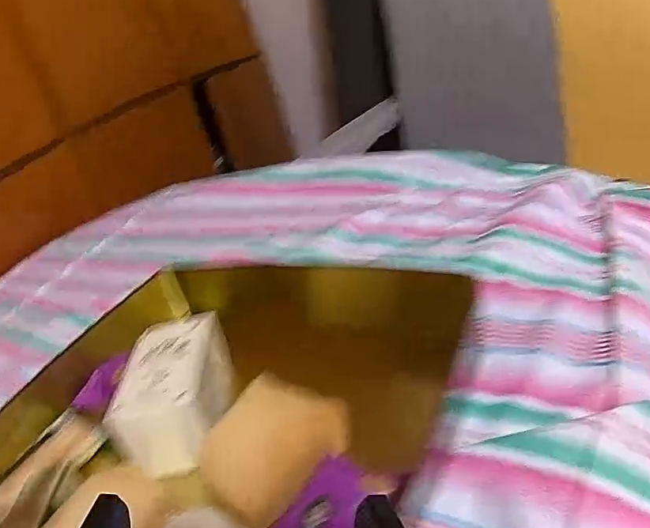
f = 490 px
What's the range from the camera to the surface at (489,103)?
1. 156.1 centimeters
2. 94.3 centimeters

2

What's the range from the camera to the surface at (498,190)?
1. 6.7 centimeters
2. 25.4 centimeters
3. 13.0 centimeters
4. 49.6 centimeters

4

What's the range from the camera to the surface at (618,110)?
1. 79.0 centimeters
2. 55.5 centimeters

1

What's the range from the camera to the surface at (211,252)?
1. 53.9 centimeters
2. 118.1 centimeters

1

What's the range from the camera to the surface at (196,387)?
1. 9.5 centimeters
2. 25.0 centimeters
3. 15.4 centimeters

2

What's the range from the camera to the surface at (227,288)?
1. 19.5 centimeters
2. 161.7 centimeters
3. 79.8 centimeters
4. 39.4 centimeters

4

